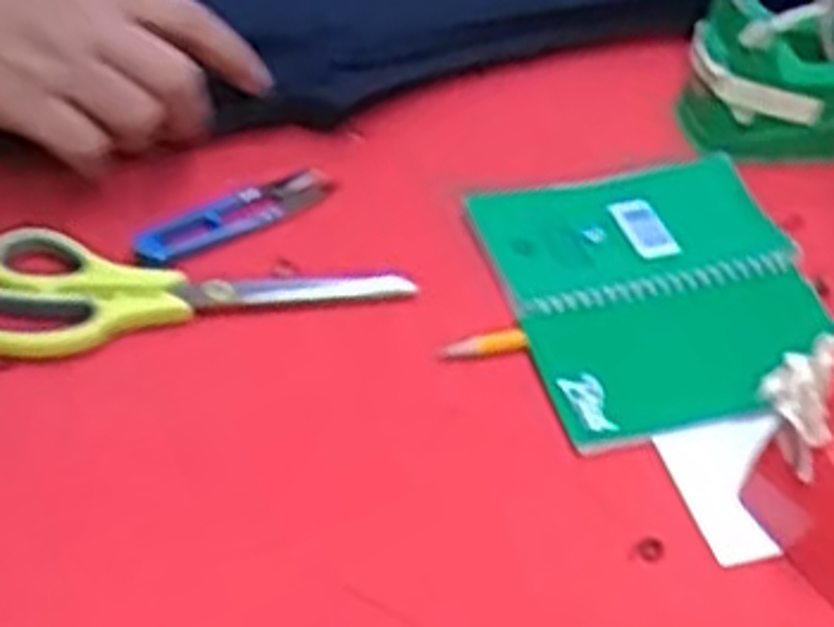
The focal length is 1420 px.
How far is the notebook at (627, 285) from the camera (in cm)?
62.4
